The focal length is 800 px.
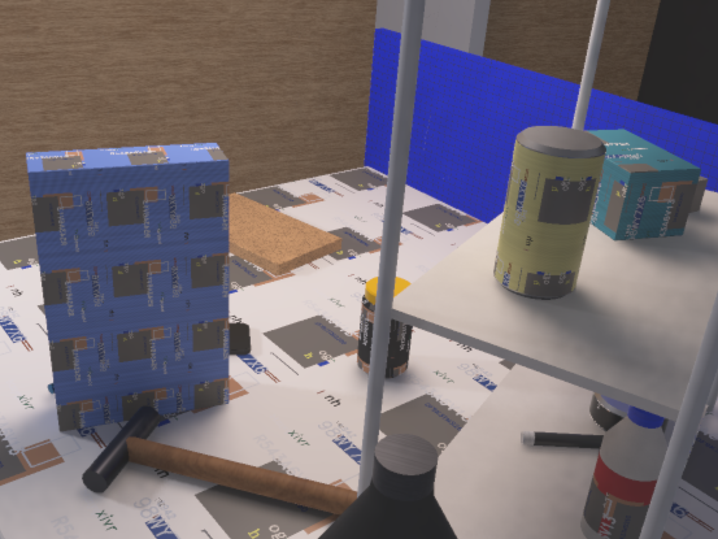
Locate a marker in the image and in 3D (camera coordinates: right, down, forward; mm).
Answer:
[561, 439], at (218, 183, 867)

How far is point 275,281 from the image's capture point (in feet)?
3.89

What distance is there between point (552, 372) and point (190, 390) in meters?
0.47

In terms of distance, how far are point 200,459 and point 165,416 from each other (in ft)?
0.38

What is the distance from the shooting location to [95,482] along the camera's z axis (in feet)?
2.51

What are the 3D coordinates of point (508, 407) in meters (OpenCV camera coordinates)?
(0.173, 0.160, 0.934)

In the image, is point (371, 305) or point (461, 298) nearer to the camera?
point (461, 298)

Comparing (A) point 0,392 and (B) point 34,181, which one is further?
(A) point 0,392

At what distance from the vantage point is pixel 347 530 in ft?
1.29

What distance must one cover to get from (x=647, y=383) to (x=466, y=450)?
1.154 ft

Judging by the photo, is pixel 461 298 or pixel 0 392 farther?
pixel 0 392

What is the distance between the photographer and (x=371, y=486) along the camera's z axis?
38.4 centimetres

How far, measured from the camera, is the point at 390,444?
384mm

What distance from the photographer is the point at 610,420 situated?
35.11 inches

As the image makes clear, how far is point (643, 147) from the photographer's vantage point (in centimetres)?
78.4

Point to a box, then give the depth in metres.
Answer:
(642, 188), 0.727 metres

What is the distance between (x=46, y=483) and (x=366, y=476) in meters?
0.33

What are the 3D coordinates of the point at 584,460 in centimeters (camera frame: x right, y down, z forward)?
(24.0, 20.3, 85.8)

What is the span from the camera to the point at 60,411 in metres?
0.83

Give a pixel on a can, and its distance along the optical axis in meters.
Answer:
[548,211], 0.594 meters
